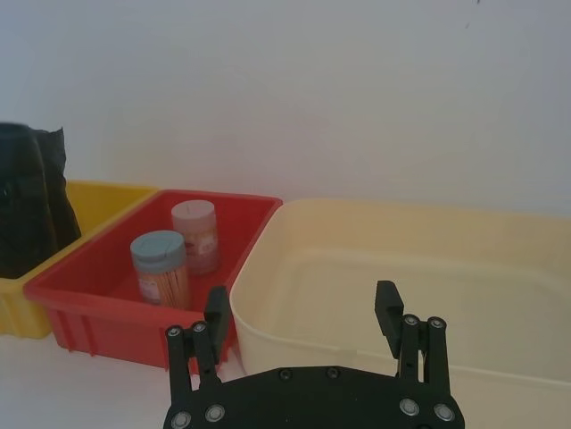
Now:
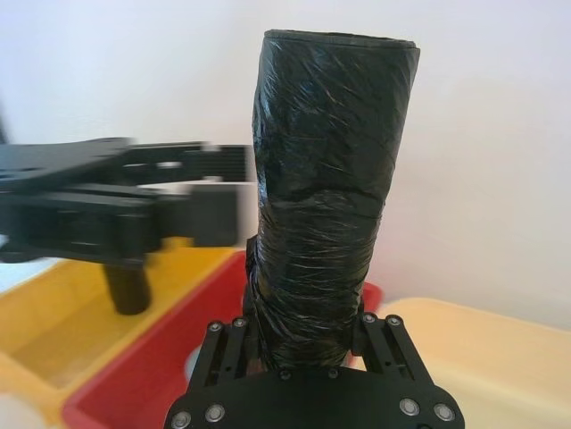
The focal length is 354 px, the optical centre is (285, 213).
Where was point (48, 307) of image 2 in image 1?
out of view
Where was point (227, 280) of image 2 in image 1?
[155, 211]
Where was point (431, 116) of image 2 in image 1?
[304, 65]
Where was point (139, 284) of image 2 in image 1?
[71, 225]
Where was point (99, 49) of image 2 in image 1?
out of view
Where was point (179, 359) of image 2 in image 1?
[119, 272]
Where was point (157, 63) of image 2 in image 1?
[67, 32]
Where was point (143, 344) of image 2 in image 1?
[87, 248]
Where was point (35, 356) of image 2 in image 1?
out of view
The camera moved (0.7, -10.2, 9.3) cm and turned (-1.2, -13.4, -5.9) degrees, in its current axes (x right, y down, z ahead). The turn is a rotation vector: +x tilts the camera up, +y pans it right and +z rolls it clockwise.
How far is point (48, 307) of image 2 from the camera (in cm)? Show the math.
Match in image 1: out of view, so can't triangulate
Depth ~ 40.3 cm
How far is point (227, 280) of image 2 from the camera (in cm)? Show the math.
Match in image 1: (155, 211)
Lens distortion: small
With the camera's turn undone = (155, 211) rotated by (1.2, 13.4, 5.9) degrees = (244, 195)
Disparity in y = 195 - 280 = -85 px
Pixels from centre = 195 - 213 = -18 px
Depth = (focal length * move down - pixels from centre * move ahead) / disparity = (354 * (-10.2) - (-18) * 9.3) / (-85) = (-3610.8 - (-167.4)) / (-85) = -3443.4 / (-85) = 40.5 cm
